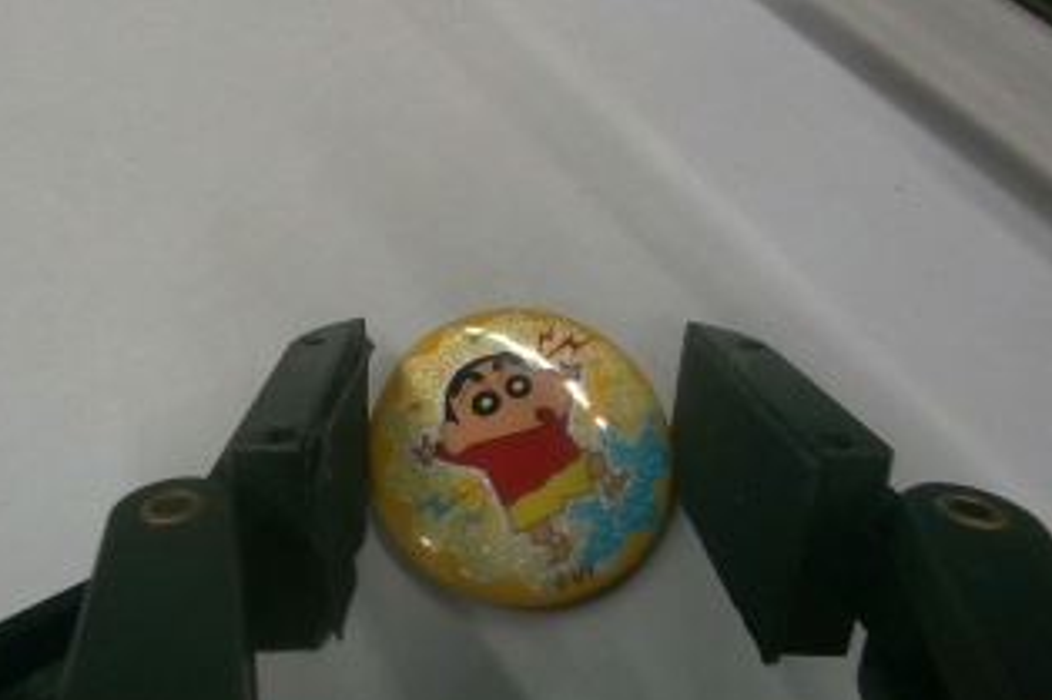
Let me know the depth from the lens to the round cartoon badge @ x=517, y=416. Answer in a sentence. From the lens, the round cartoon badge @ x=517, y=416 is about 89 mm away.
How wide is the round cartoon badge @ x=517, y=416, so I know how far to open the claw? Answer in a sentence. A grasp on the round cartoon badge @ x=517, y=416 requires a jaw opening of about 36 mm.
